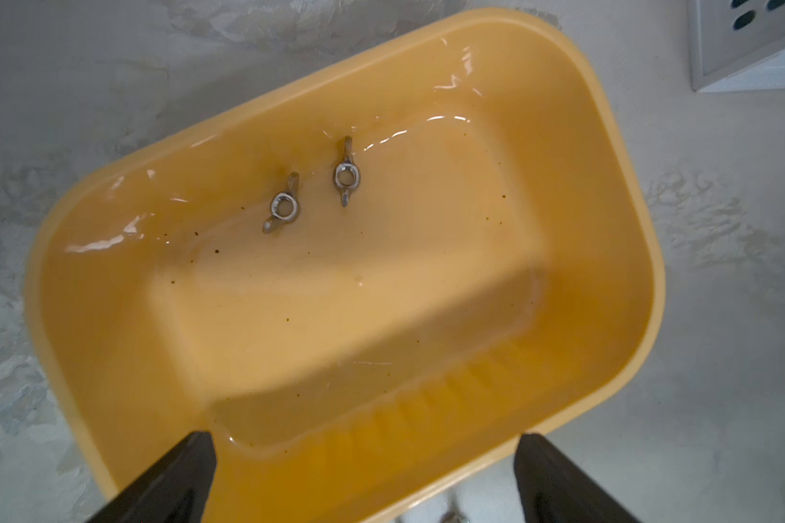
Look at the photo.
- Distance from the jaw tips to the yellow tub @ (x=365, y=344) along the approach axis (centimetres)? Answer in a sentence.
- The forward offset of the yellow tub @ (x=365, y=344) from the gripper's fingertips along the approach axis is 8.5 centimetres.
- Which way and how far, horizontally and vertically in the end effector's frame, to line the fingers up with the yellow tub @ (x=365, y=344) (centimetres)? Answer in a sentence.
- Aligning the claw with the yellow tub @ (x=365, y=344) in the gripper frame takes 0.3 centimetres to the left and 3.3 centimetres down.
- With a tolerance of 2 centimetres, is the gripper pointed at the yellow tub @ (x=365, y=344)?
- nope
